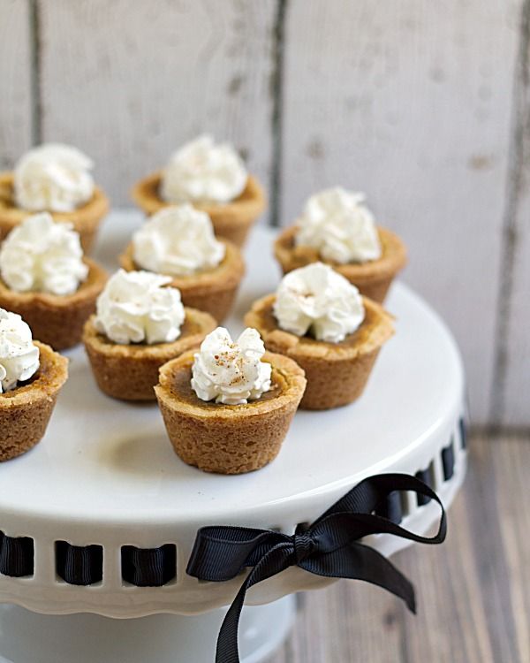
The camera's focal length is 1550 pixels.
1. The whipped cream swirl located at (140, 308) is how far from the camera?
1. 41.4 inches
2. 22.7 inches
2. 22.7 inches
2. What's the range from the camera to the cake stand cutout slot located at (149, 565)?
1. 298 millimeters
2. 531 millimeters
2. 531 millimeters
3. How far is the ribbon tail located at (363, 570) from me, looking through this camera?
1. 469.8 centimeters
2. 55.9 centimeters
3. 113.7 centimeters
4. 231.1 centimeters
2. 55.9 centimeters
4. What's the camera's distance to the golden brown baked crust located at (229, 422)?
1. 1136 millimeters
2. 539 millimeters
2. 539 millimeters
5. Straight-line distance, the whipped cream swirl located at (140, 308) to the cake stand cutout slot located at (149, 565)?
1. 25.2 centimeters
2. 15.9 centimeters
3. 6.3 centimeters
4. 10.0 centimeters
4. 10.0 centimeters
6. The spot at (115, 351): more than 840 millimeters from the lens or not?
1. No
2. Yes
1. No
